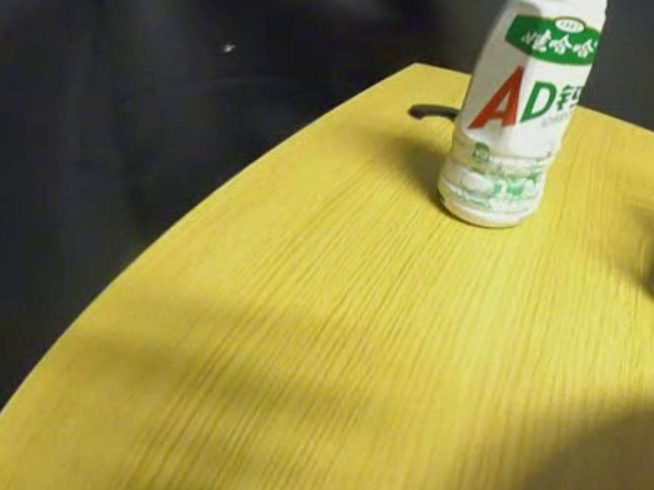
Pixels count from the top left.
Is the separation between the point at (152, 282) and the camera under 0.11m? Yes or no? No.
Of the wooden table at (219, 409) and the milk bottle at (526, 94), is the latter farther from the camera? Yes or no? Yes.
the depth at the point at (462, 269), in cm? Looks like 26.9cm.
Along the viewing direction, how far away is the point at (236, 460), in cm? About 17.6cm.
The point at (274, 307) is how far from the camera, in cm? About 24.0cm.
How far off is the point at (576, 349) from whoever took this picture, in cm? 22.3cm from the camera.
